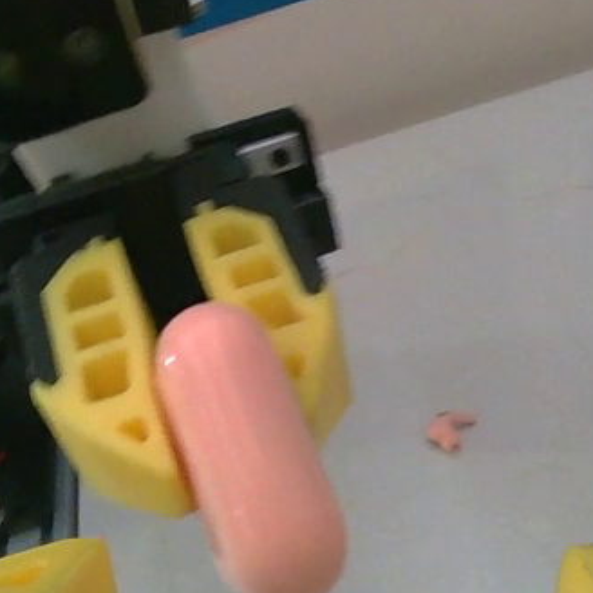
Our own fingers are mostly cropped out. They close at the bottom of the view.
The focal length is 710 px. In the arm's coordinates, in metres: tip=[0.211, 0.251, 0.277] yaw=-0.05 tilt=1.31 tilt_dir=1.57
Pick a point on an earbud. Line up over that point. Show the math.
Earbud: at (449, 427)
Going straight down, the gripper lands: below the picture
Gap right in the picture ≈ 0.022 m
Gap up in the picture ≈ 0.228 m
Picture right, in the arm's axes = (cos(yaw), sin(yaw)) = (cos(-0.05), sin(-0.05)) = (0.999, -0.050)
Picture up, in the arm's axes = (-sin(yaw), cos(yaw)) = (0.050, 0.999)
Move = gap right × picture right + gap up × picture up = 0.022 × (0.999, -0.050) + 0.228 × (0.050, 0.999) = (0.033, 0.227) m
New position = tip + move = (0.211, 0.251) + (0.033, 0.227) = (0.244, 0.478) m
Length of the move = √(0.033² + 0.227²) = 0.229 m
Already lined up (within 0.02 m)? 0.229 ≥ 0.02, so no
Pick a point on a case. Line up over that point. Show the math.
Case: at (254, 451)
Going straight down, the gripper lands: below the picture
Gap right in the picture ≈ -0.015 m
Gap up in the picture ≈ 0.028 m
Picture right, in the arm's axes = (cos(yaw), sin(yaw)) = (cos(-0.05), sin(-0.05)) = (0.999, -0.050)
Picture up, in the arm's axes = (-sin(yaw), cos(yaw)) = (0.050, 0.999)
Move = gap right × picture right + gap up × picture up = -0.015 × (0.999, -0.050) + 0.028 × (0.050, 0.999) = (-0.014, 0.029) m
New position = tip + move = (0.211, 0.251) + (-0.014, 0.029) = (0.197, 0.280) m
Length of the move = √((-0.014)² + 0.029²) = 0.032 m
Already lined up (within 0.02 m)? 0.032 ≥ 0.02, so no
